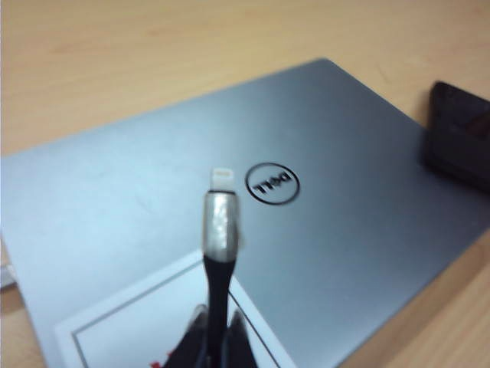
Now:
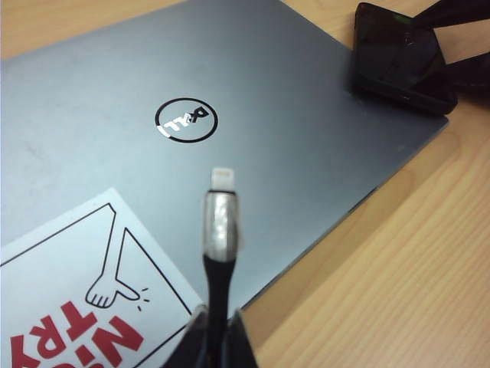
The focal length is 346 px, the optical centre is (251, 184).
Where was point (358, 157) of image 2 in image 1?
[434, 231]
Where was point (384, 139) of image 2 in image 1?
[458, 215]
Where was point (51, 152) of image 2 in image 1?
[158, 207]
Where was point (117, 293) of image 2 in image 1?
hidden
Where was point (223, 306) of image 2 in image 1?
on the gripper
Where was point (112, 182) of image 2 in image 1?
hidden
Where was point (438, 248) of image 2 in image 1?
out of view
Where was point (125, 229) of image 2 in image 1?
hidden
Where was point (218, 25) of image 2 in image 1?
[296, 96]
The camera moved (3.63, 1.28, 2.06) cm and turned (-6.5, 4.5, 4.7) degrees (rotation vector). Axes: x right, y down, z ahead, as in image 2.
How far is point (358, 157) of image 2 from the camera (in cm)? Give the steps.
Match in image 1: (434, 231)
Lens distortion: small
Corrected for the turn = (434, 231) rotated by (6.5, -4.5, -4.7) degrees = (401, 177)
Disparity in x = 401 − 358 = 43 px
Pixels from centre = 401 − 251 = 150 px
Depth = (focal length × move right − pixels from centre × move ahead) / disparity = (346 × 3.63 − 150 × 2.06) / 43 = (1255.98 − 309) / 43 = 946.98 / 43 = 22.0 cm
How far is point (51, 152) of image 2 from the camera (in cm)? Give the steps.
Match in image 1: (158, 207)
Lens distortion: small
Corrected for the turn = (158, 207) rotated by (6.5, -4.5, -4.7) degrees = (129, 177)
Disparity in x = 129 − 51 = 78 px
Pixels from centre = 129 − 251 = -122 px
Depth = (focal length × move right − pixels from centre × move ahead) / disparity = (346 × 3.63 − (-122) × 2.06) / 78 = (1255.98 − (-251.32)) / 78 = 1507.3 / 78 = 19.3 cm
